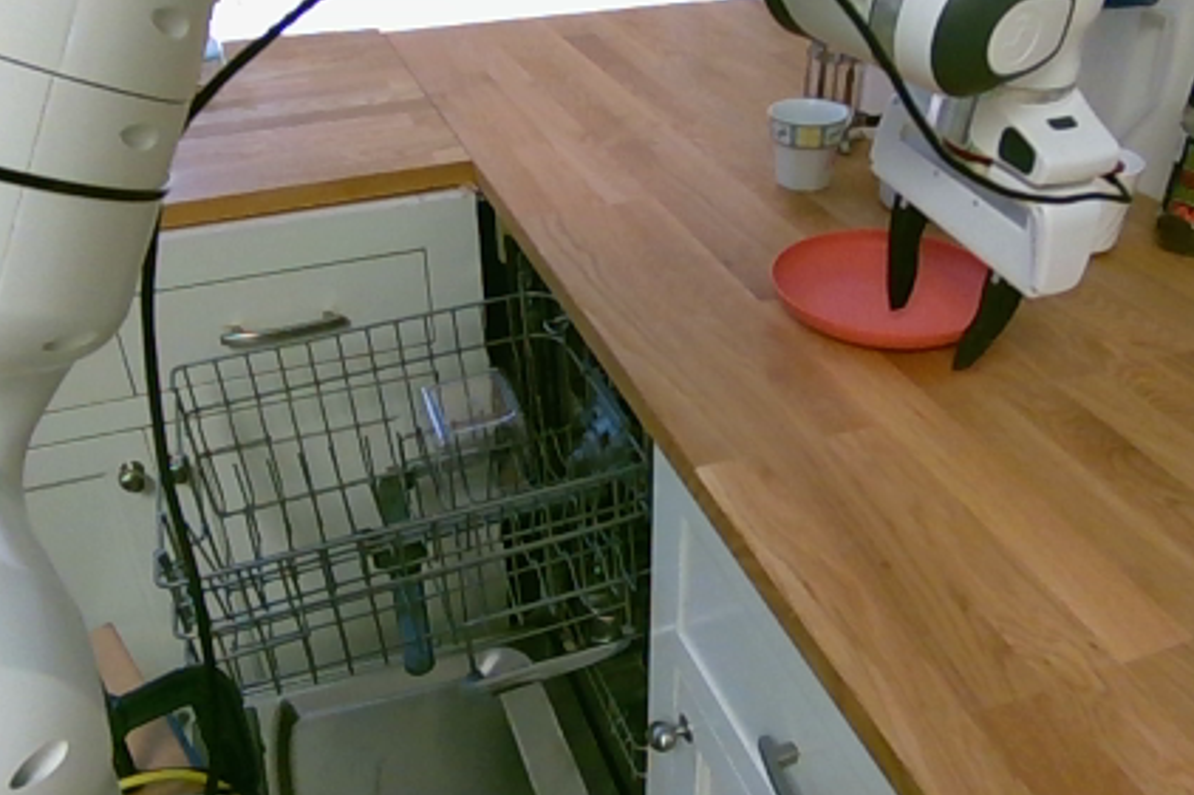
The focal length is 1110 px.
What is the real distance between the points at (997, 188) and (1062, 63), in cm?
8.8
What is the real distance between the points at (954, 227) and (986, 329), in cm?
7.7
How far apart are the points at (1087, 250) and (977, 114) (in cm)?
11.4
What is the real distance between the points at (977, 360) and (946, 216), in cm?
11.2
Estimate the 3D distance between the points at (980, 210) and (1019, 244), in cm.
4.3
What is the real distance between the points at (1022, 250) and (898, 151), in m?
0.145
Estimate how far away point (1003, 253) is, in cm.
74.7
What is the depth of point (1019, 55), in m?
0.634
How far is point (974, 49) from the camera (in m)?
0.614
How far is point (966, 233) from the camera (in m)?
0.778
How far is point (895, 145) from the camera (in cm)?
83.4
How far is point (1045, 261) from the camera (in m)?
0.711
